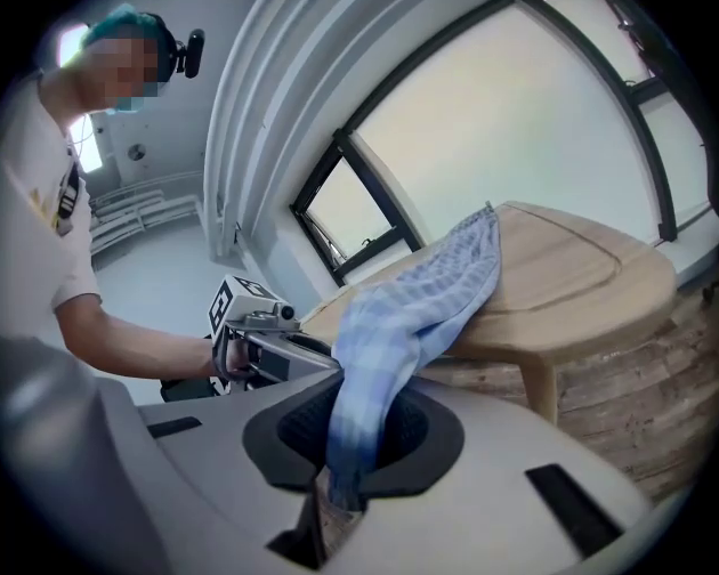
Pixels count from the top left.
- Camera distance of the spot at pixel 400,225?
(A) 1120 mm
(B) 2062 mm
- A
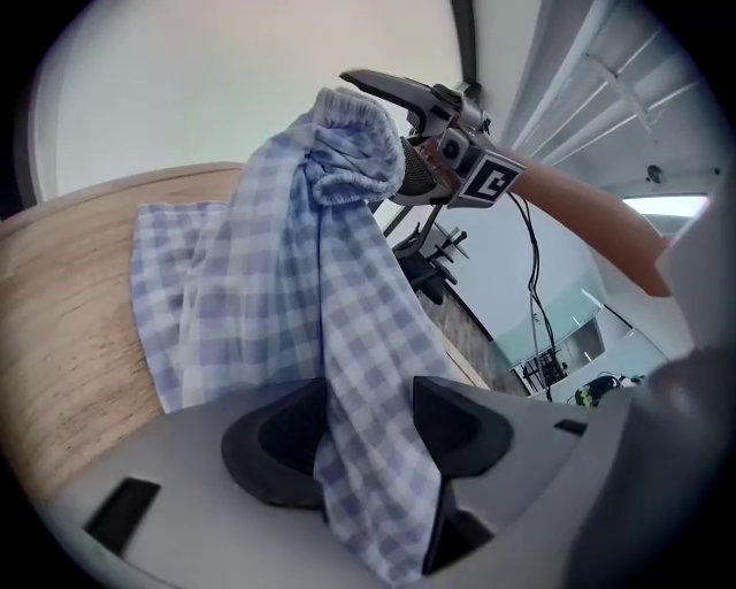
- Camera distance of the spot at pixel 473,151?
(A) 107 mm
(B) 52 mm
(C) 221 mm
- A
